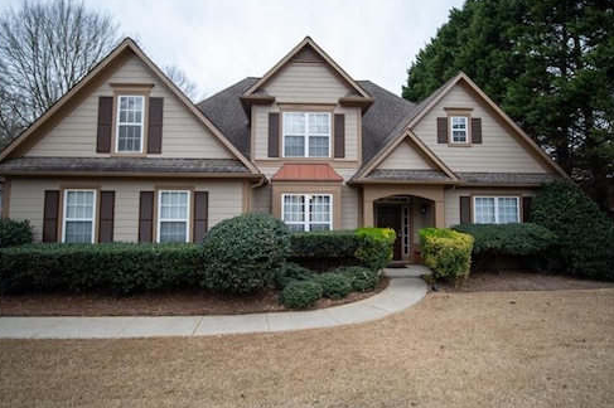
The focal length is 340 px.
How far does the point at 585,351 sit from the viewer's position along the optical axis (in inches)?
221

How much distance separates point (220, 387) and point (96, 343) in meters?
2.96

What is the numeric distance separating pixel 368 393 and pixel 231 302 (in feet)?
16.0

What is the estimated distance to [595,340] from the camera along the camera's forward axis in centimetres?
610

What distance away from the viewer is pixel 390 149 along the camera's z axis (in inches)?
476

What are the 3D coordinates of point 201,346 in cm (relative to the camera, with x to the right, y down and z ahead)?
(-177, 237, 576)

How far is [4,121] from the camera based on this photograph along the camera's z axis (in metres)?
18.6

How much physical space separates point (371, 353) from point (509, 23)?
60.4 feet

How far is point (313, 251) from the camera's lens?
10464mm

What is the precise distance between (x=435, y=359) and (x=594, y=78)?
12.4 metres

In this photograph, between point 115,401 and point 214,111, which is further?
point 214,111

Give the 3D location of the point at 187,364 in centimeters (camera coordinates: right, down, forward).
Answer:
(-174, 231, 502)

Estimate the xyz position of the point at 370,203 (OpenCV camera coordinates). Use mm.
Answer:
(2240, -58, 12011)

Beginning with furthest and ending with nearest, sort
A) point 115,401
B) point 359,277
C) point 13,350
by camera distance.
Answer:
1. point 359,277
2. point 13,350
3. point 115,401

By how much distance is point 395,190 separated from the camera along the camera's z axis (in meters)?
12.0

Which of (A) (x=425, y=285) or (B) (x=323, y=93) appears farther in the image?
(B) (x=323, y=93)

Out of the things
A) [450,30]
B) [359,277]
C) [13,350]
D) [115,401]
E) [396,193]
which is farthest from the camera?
[450,30]

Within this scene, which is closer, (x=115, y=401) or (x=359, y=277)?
(x=115, y=401)

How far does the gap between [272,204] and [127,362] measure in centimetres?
720

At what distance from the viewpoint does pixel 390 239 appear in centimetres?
1039

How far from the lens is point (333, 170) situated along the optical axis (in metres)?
12.3

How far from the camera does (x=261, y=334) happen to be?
6398 millimetres

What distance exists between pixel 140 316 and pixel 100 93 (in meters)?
7.66
